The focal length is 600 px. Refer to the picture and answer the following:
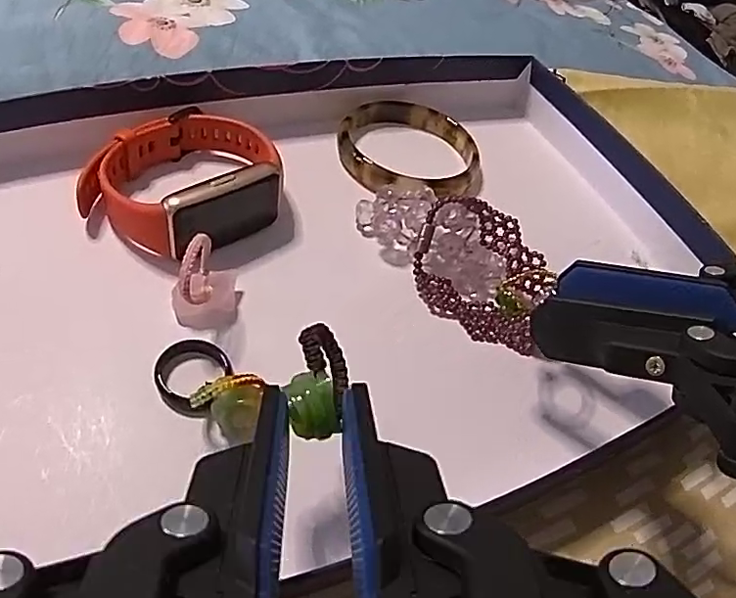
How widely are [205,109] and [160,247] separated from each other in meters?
0.074

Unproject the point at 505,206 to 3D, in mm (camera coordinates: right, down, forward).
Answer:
(59, -39, 250)

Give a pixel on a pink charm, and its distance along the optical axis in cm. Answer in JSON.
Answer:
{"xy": [201, 287], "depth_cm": 17.7}

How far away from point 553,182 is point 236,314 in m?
0.164

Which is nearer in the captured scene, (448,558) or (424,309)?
(448,558)

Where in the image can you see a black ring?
(187,374)

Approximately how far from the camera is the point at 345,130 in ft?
0.801

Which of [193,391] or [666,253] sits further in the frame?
[666,253]

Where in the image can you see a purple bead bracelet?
(476,262)

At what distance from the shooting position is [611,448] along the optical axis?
149 millimetres

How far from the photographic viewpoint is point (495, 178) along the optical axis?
0.262 meters

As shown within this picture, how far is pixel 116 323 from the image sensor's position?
174mm

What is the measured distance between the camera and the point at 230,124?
0.724 ft

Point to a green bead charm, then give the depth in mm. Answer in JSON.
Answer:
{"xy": [312, 403], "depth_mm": 124}

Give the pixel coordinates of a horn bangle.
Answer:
(407,143)

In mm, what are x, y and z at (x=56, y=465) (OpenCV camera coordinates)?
(-82, 46, 141)

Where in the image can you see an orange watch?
(198, 183)

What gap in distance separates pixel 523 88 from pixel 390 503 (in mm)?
262

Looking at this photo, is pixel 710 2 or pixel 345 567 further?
pixel 710 2

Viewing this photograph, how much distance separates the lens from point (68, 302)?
174mm

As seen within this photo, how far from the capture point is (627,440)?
0.500 ft

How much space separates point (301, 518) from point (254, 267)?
8.7 cm

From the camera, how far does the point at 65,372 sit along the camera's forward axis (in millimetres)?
159
